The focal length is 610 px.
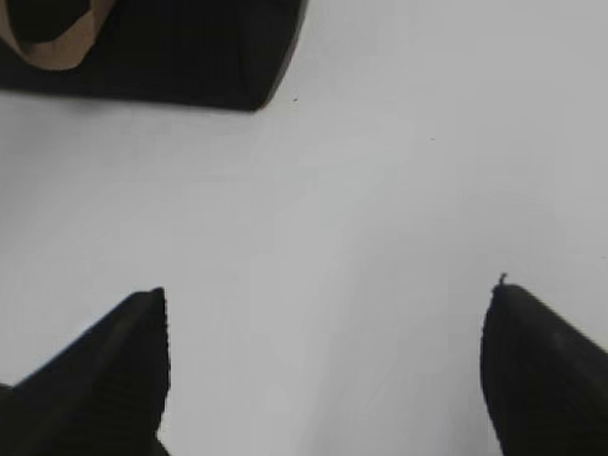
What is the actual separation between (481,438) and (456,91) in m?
0.213

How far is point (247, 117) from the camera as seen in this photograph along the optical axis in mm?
397

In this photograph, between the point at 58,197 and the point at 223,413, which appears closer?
the point at 223,413

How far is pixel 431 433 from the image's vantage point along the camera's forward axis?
30.1cm

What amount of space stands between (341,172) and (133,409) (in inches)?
10.99

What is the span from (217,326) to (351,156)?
0.130m

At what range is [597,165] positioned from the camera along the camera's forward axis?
1.165 feet

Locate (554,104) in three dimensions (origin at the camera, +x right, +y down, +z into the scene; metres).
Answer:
(0.158, -0.078, 0.377)

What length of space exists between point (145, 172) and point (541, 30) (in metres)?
0.279

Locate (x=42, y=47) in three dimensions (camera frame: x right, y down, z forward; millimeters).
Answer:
(-159, -110, 378)

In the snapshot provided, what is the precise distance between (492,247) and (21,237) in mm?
277

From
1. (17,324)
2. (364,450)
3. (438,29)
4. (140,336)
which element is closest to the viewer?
(140,336)

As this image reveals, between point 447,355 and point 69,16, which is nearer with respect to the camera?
point 447,355

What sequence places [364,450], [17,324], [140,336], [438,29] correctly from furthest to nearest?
[438,29] > [17,324] > [364,450] > [140,336]

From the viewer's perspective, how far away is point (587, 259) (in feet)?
1.085

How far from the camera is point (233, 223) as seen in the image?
1.192ft

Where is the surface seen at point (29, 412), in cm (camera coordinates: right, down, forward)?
(-3.5, 2.3, 8.0)

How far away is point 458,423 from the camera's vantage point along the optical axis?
0.301m

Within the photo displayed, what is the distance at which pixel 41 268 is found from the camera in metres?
0.364

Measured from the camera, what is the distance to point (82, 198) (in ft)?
1.254

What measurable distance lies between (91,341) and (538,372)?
7.0 centimetres

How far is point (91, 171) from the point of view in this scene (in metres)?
0.391
